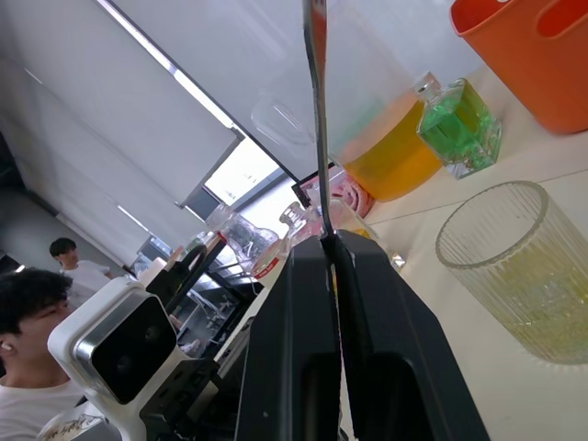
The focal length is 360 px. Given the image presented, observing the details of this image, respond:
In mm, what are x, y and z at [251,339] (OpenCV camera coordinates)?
(-7, 23, 66)

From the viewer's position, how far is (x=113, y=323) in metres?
0.160

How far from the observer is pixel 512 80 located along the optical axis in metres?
0.343

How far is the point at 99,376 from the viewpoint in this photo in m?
0.155

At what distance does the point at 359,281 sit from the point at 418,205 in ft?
1.487

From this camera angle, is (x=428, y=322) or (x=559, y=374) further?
(x=559, y=374)

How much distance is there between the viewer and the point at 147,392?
176 mm

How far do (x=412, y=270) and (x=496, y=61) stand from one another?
22.3cm

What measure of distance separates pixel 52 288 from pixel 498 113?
1082 mm

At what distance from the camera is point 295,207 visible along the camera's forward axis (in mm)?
431

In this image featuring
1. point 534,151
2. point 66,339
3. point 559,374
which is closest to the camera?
point 66,339

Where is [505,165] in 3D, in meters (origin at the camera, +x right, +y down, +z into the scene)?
(0.242, -0.056, 0.402)

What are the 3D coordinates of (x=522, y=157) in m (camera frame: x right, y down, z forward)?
(0.252, -0.063, 0.389)

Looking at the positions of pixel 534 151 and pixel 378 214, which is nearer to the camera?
pixel 534 151

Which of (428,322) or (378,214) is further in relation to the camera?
(378,214)

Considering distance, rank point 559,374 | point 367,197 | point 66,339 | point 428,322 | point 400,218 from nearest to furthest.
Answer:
point 428,322 < point 66,339 < point 559,374 < point 400,218 < point 367,197

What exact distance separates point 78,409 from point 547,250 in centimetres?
28.3

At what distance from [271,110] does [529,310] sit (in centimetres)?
45.8

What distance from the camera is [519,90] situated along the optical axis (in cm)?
34.7

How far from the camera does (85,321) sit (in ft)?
0.522

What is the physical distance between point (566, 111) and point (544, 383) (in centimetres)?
25.5

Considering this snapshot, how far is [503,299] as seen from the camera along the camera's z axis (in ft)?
0.664

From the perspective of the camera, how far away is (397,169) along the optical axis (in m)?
0.532
